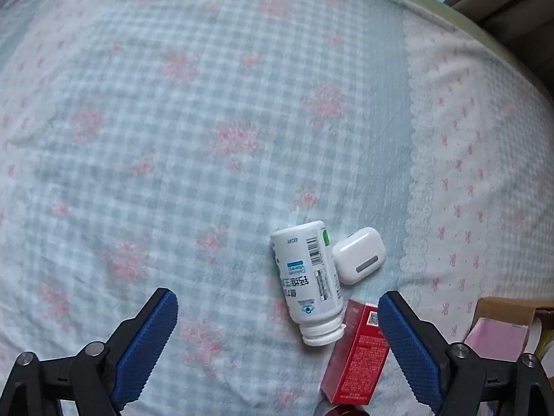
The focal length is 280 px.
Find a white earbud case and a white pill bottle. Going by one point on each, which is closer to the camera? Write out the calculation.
White earbud case: at (358, 256), depth: about 25.7 cm
White pill bottle: at (310, 285), depth: about 22.0 cm
Compare the depths: 22.0 < 25.7
Closer: white pill bottle
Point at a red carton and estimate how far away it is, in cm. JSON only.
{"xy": [355, 357], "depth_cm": 22.8}
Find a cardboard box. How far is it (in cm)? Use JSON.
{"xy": [504, 316], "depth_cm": 23.7}
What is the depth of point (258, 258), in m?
0.26
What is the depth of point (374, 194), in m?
0.28
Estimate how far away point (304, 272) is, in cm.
22.1
